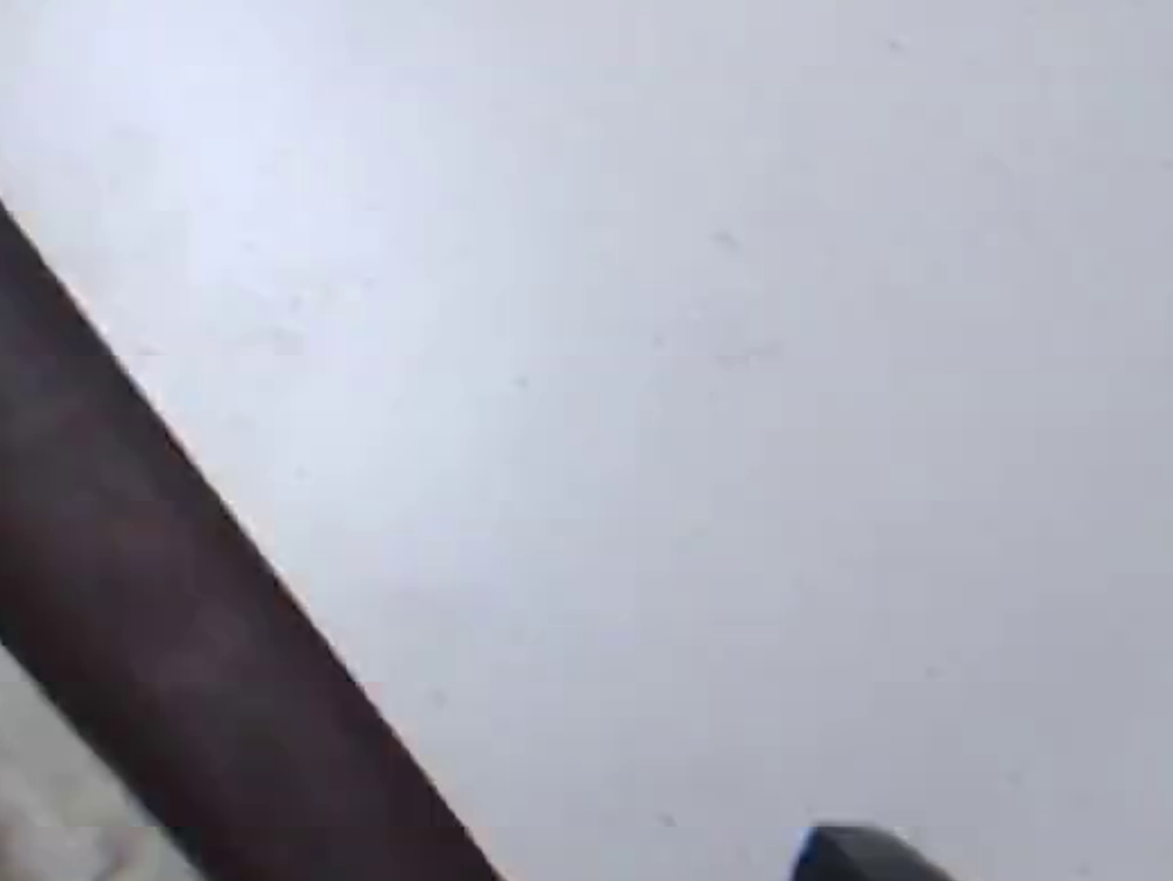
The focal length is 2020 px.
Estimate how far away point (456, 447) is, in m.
0.192
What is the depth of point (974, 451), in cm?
19.3
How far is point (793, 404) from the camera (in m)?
0.194
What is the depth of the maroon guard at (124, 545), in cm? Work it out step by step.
Real size ≈ 2.4 cm
Opposite edges: (4, 642), (205, 480)
Apparent size = √((205 - 4)² + (642 - 480)²) = 258 px
Distance from the camera = focal length × real size / apparent size = 2020 × 2.4 / 258 = 18.8 cm
